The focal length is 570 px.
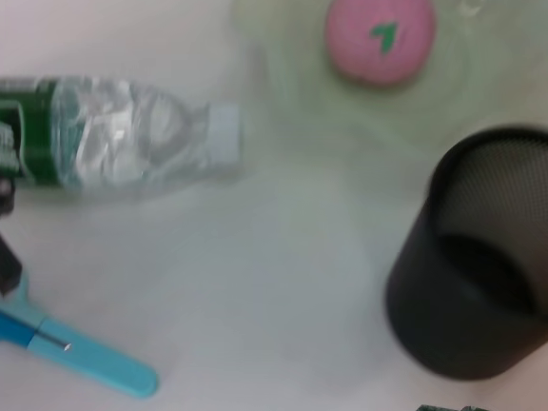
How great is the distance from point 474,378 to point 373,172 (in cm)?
12.9

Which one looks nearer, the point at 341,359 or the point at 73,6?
the point at 341,359

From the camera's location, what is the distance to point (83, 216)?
33.7 cm

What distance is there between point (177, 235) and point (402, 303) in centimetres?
13.2

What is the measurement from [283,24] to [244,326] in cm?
19.0

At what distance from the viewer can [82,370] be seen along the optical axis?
29.0 cm

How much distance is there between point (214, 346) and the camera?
29.9 cm

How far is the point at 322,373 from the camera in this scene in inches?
11.52

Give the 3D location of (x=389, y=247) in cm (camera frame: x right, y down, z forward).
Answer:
(6.6, 2.4, 32.5)

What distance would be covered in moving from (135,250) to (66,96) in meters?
0.090

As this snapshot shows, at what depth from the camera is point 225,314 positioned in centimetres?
30.8

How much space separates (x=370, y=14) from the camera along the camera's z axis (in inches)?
13.21

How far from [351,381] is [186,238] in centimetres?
11.9

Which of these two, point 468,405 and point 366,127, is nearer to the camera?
point 468,405

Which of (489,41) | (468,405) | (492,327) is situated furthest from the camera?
(489,41)

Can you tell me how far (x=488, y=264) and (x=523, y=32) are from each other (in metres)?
0.160

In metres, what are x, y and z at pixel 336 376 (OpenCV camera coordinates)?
(0.032, 0.086, 0.292)

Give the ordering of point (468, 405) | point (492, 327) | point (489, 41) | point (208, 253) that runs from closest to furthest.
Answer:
point (492, 327)
point (468, 405)
point (208, 253)
point (489, 41)

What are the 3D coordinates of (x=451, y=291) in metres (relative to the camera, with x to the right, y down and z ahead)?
(0.069, 0.034, 0.225)

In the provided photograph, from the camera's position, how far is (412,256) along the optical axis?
0.836 feet

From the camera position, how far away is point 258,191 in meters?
0.343

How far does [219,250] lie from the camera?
12.80 inches
